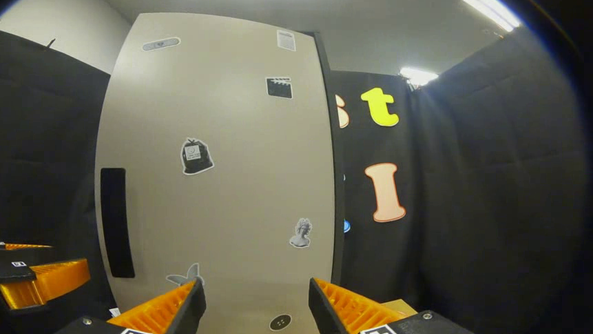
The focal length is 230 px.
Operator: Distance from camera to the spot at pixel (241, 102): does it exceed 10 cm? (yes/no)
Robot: yes
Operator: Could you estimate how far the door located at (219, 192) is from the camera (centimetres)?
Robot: around 25.9 cm
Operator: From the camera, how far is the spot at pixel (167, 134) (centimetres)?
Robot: around 23.4 cm
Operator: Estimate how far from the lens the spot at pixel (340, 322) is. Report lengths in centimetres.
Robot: around 8.7 cm
